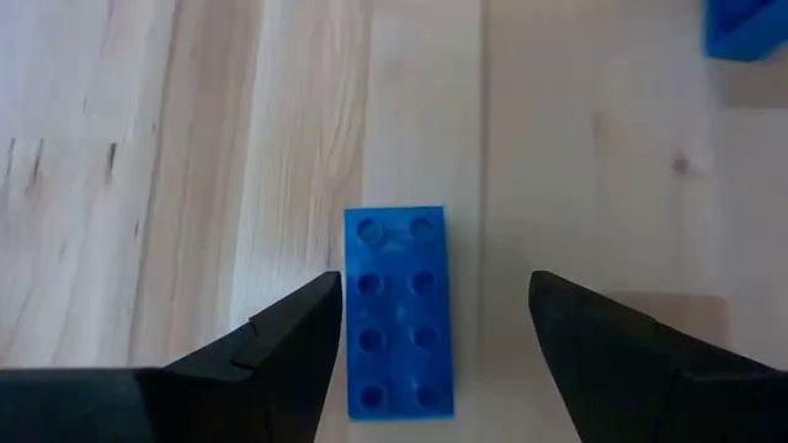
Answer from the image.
Relative to my fingertips, how far to the side is the blue two-by-four brick?
Left: 10 mm.
Which one, up or down in the camera frame, makes the tool point straight at the blue two-by-four brick?
Down.
How far must the end effector move forward until its tips are level with the blue two-by-four brick?
About 7 mm.
